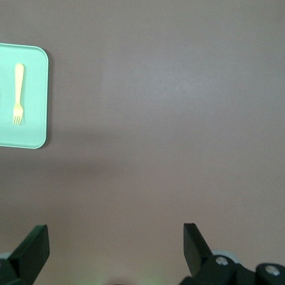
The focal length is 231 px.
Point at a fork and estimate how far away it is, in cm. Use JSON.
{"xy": [18, 93], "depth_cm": 60.2}
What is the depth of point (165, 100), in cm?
61.3
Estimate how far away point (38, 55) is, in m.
0.587
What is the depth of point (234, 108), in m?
0.618
